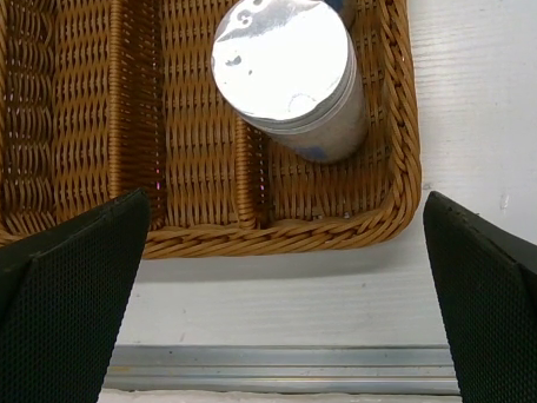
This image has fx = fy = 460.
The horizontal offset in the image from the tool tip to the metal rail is 10 mm left.
